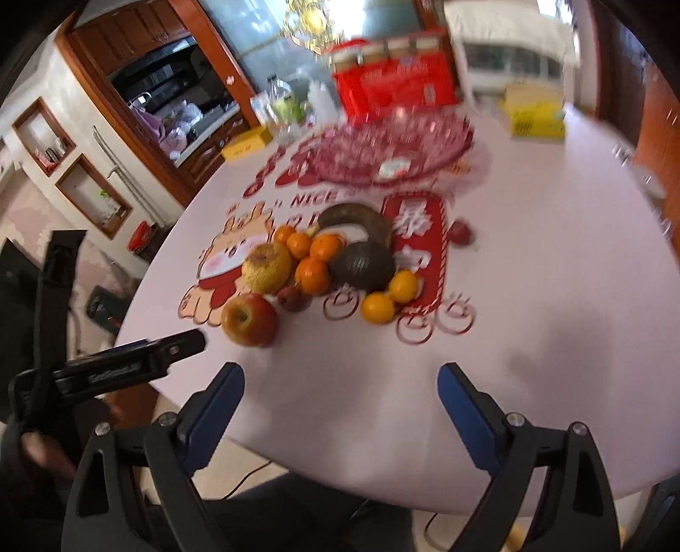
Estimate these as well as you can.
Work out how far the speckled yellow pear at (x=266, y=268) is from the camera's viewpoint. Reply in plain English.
Roughly 317 mm.
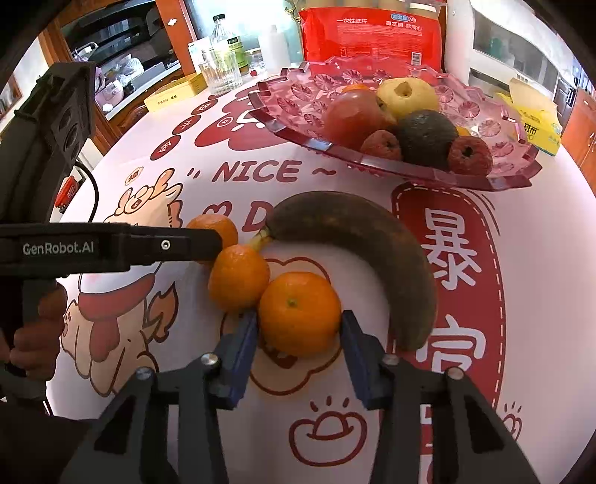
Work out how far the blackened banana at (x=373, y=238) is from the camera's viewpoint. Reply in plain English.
Roughly 128 mm.
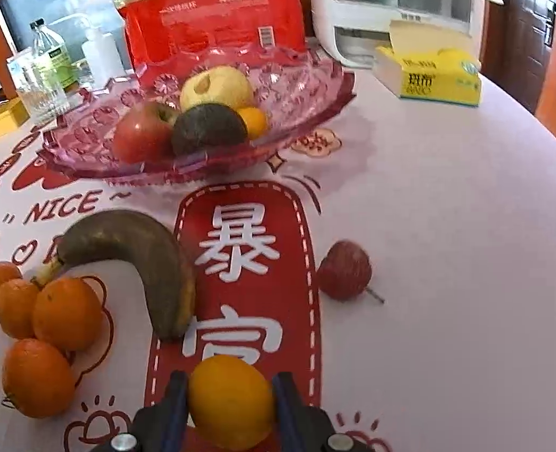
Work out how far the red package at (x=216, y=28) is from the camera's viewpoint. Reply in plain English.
Roughly 440 mm.
